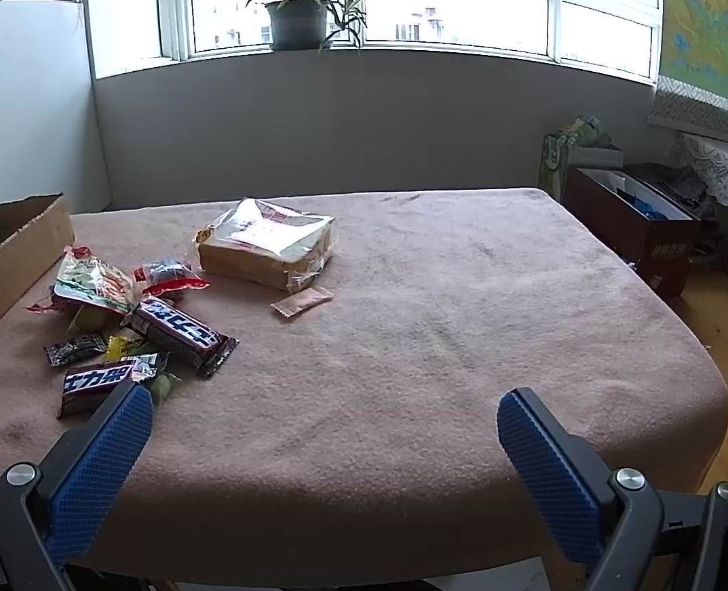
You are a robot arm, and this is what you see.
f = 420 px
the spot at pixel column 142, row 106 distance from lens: 79.1 cm
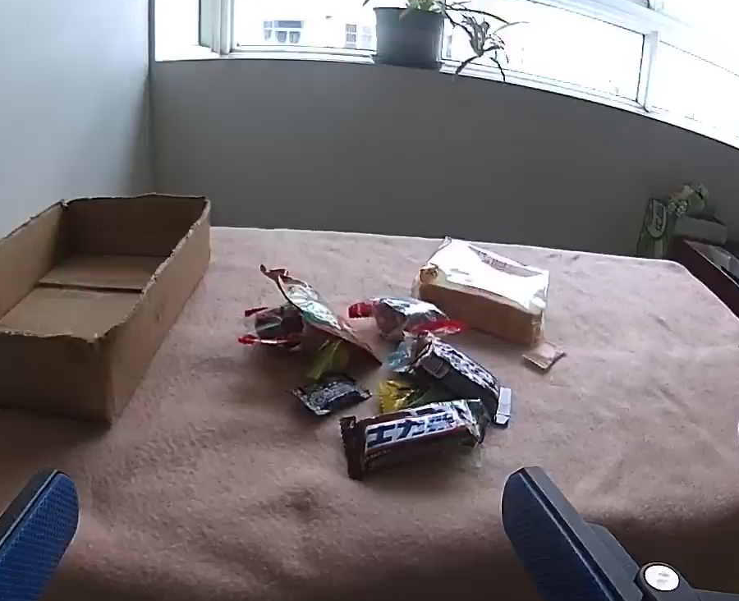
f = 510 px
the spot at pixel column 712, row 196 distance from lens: 107.0 cm
